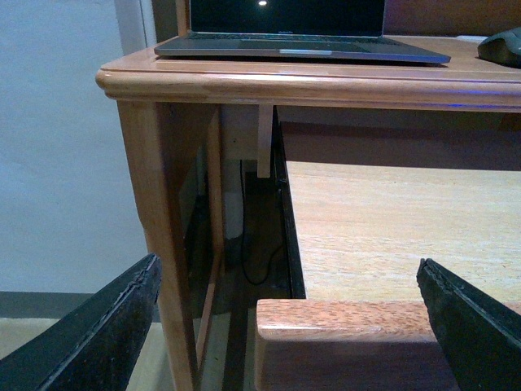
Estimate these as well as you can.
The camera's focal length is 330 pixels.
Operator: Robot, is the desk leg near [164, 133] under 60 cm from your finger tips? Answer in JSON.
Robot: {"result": true}
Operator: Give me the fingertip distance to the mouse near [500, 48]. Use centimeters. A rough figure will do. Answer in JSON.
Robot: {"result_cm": 40}
